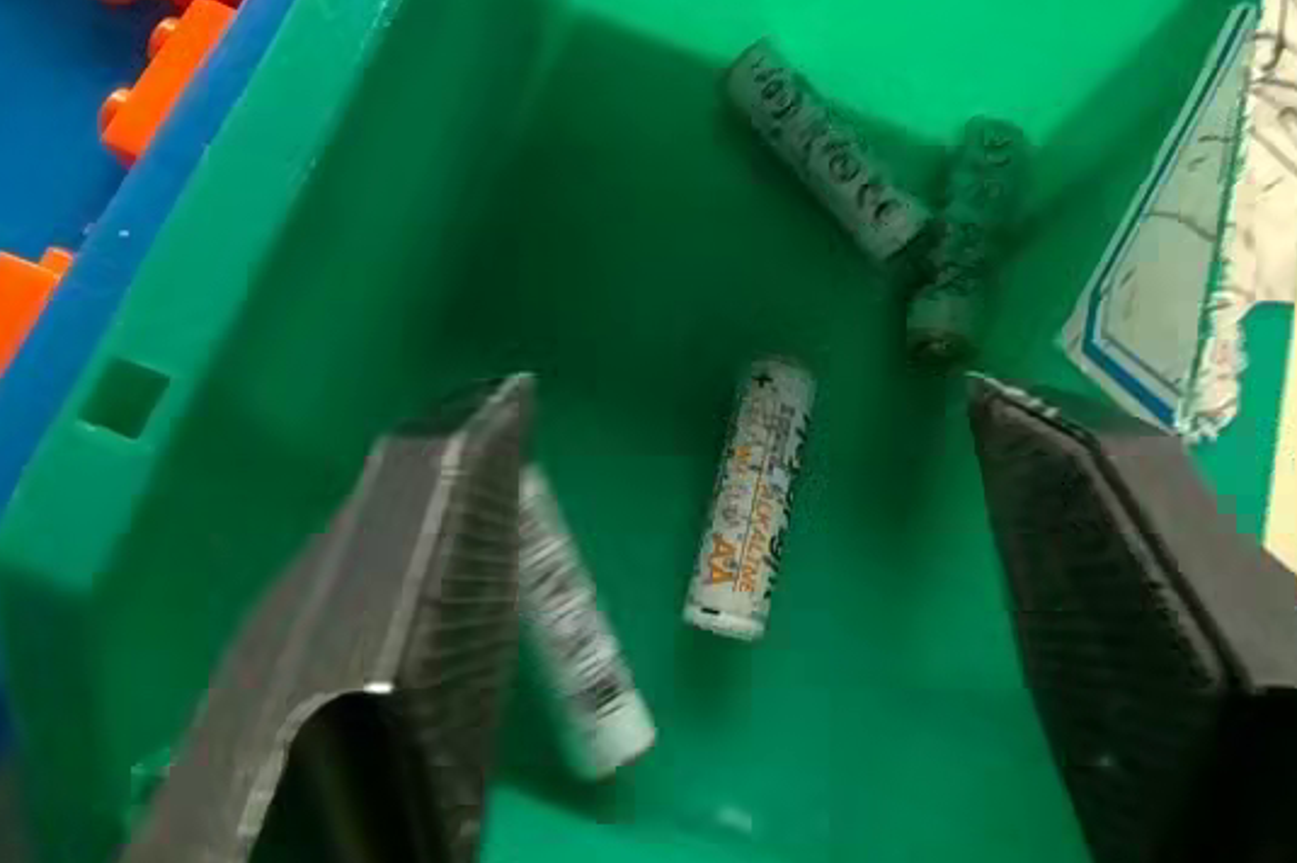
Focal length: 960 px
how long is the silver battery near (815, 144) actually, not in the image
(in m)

Estimated 0.050 m.

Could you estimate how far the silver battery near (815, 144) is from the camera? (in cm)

Estimated at 18.8 cm.

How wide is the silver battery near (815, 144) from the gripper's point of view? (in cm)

About 1.4 cm.

